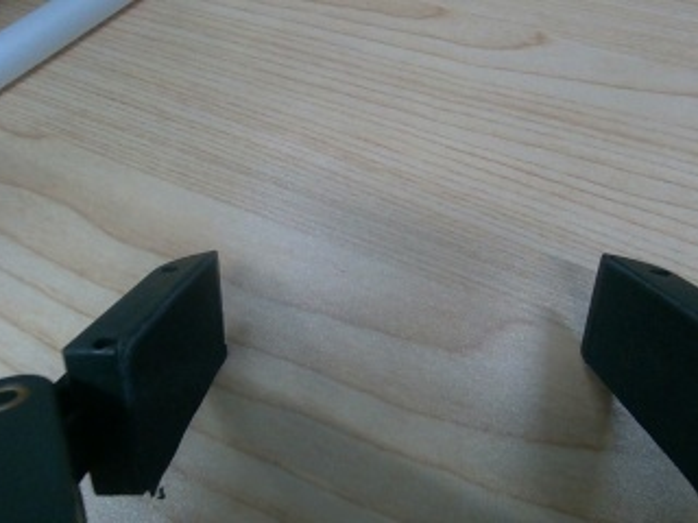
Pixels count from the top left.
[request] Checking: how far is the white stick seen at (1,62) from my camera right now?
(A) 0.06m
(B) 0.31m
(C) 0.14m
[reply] (C)
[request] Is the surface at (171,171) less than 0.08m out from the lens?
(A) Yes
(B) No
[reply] (B)
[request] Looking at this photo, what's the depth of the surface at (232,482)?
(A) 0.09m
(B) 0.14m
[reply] (A)
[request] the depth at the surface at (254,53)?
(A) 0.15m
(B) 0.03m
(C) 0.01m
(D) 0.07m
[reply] (A)
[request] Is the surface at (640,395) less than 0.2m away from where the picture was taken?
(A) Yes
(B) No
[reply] (A)
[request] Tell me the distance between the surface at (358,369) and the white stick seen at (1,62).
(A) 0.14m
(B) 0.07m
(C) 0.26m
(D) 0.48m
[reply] (A)
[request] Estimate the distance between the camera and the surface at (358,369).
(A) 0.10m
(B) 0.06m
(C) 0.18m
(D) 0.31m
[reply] (A)
